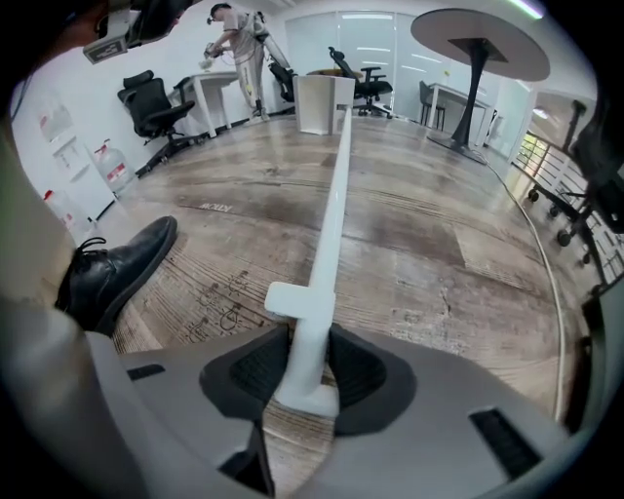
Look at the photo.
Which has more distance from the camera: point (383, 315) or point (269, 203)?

Point (269, 203)

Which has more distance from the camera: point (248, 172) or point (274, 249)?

Point (248, 172)

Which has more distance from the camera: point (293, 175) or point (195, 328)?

Point (293, 175)

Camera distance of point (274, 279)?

Approx. 141 millimeters

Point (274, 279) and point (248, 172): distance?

Approx. 298 millimeters

